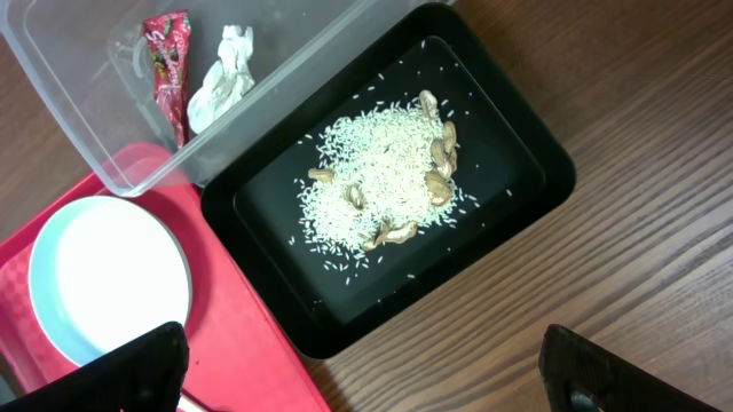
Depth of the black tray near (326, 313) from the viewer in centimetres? 35.3 cm.
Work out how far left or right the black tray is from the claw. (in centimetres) 3.6 cm left.
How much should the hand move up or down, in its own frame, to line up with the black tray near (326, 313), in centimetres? 16.8 cm down.
